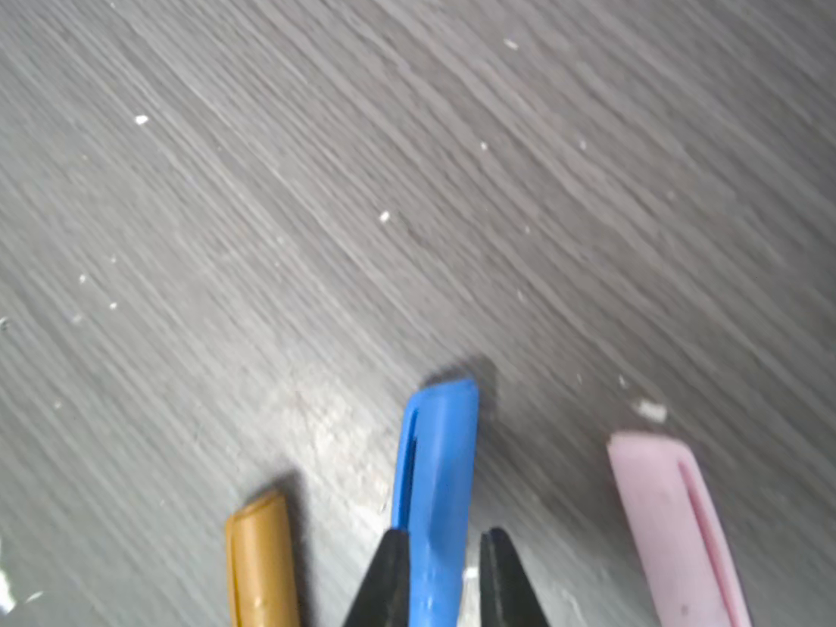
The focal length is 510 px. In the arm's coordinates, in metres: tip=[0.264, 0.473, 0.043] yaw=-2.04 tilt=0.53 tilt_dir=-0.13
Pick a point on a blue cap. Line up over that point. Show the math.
Blue cap: pixel (442, 413)
Where the gripper would land: (453, 519)
Gap right in the image ≈ -0.003 m
Gap up in the image ≈ 0.021 m
Image right, in the arm's axes = (cos(yaw), sin(yaw)) = (cos(-2.04), sin(-2.04)) = (-0.452, -0.892)
Image up, in the arm's axes = (-sin(yaw), cos(yaw)) = (0.892, -0.452)
Move = gap right * image right + gap up * image up = -0.003 * (-0.452, -0.892) + 0.021 * (0.892, -0.452) = (0.020, -0.007) m
Target = tip + move = (0.264, 0.473) + (0.020, -0.007) = (0.284, 0.466) m
Distance to move = sqrt(0.020^2 + (-0.007)^2) = 0.021 m
Lined up before the move (within 0.02 m)? 0.021 >= 0.02, so no
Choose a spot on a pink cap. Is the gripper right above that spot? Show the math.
Pink cap: pixel (689, 568)
Where the gripper would land: (453, 519)
Gap right in the image ≈ 0.047 m
Gap up in the image ≈ -0.007 m
Image right, in the arm's axes = (cos(yaw), sin(yaw)) = (cos(-2.04), sin(-2.04)) = (-0.452, -0.892)
Image up, in the arm's axes = (-sin(yaw), cos(yaw)) = (0.892, -0.452)
Move = gap right * image right + gap up * image up = 0.047 * (-0.452, -0.892) + (-0.007) * (0.892, -0.452) = (-0.027, -0.039) m
Target = tip + move = (0.264, 0.473) + (-0.027, -0.039) = (0.237, 0.434) m
Distance to move = sqrt((-0.027)^2 + (-0.039)^2) = 0.047 m
Lined up (within 0.02 m)? 0.047 >= 0.02, so no
